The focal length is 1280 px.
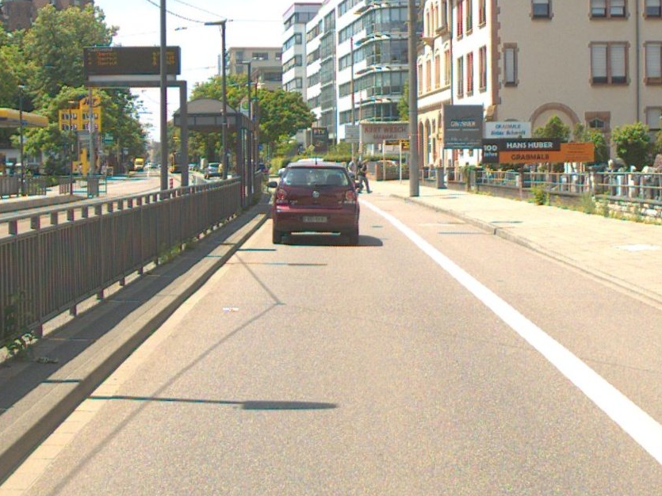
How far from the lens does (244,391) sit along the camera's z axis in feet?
27.1

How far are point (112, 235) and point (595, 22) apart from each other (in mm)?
56697

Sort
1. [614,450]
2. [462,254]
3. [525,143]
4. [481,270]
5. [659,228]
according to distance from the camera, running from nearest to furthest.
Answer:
1. [614,450]
2. [481,270]
3. [462,254]
4. [659,228]
5. [525,143]

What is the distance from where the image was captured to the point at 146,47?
2192cm

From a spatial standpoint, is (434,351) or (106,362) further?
(434,351)

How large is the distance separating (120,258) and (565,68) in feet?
181

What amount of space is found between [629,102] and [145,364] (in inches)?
2403

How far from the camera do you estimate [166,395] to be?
822 cm

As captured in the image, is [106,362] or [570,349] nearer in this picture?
[106,362]

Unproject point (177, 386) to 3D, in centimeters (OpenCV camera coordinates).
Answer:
(-98, 84, 831)

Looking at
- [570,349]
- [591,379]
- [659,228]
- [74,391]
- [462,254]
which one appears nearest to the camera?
[74,391]

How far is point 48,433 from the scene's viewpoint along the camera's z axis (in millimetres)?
6951

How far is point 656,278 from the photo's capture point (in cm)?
1598

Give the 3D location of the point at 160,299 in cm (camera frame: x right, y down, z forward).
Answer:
(-169, 48, 1283)

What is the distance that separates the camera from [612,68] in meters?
67.2

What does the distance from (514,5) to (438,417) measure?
200 ft

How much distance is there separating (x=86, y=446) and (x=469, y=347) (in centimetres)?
427

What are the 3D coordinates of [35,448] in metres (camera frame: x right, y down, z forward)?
(-1.51, 0.97, 6.67)

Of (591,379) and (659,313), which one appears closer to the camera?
(591,379)

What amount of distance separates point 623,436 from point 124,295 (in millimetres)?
7217

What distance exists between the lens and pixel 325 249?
2166 centimetres

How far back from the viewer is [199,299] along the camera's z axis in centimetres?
1356

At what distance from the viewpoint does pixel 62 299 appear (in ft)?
36.3
